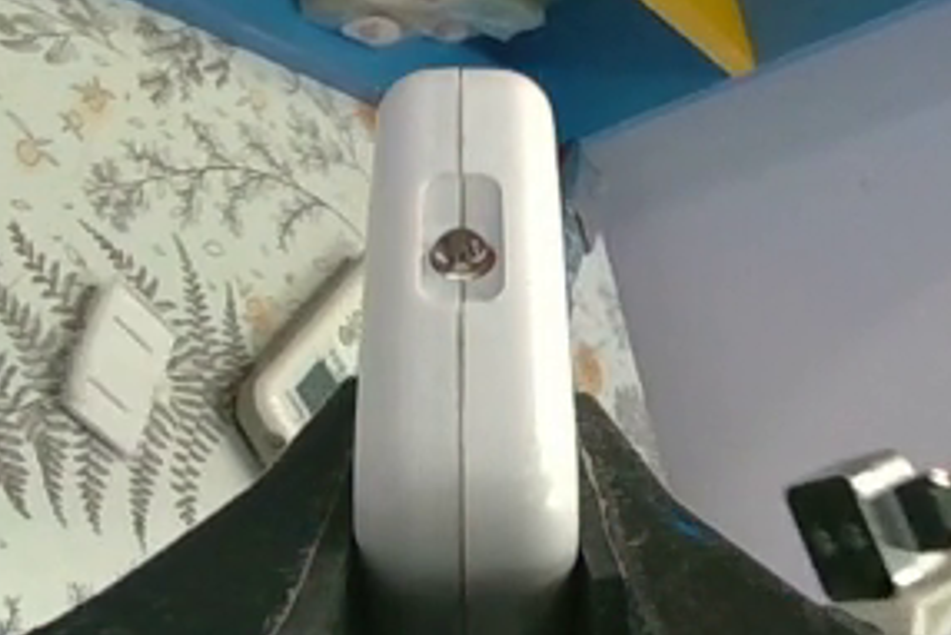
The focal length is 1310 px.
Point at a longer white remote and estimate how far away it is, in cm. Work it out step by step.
Pixel: (463, 367)
Opposite edges: (357, 525), (576, 525)
Size in pixels = 576 - 357 = 219 px
Real size: about 1.6 cm
Distance = focal length * real size / size in pixels = 1310 * 1.6 / 219 = 9.6 cm
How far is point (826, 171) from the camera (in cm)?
79.7
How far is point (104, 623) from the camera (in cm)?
8.0
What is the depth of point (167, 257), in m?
0.434
